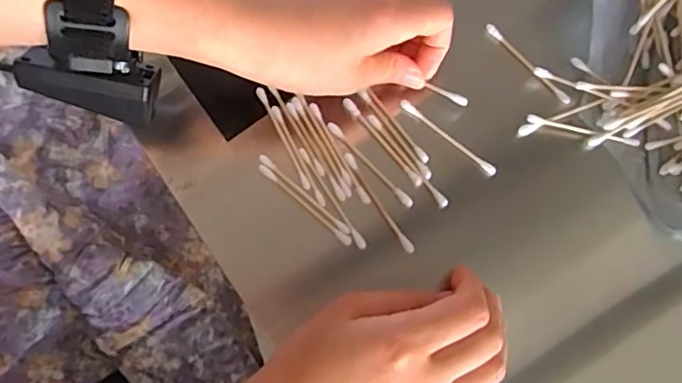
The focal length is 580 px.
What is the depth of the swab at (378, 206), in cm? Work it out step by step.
Opposite edges: (344, 153), (411, 253)
Real size: about 7.2 cm
Size in the image = sqrt((411 - 344)^2 + (253 - 153)^2) = 120 px
Depth = focal length * real size / size in the image = 580 * 7.2 / 120 = 34.8 cm
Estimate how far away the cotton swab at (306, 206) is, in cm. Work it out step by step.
Opposite edges: (261, 164), (352, 242)
Real size: about 7.1 cm
Size in the image = sqrt((352 - 261)^2 + (242 - 164)^2) = 120 px
Depth = focal length * real size / size in the image = 580 * 7.1 / 120 = 34.3 cm
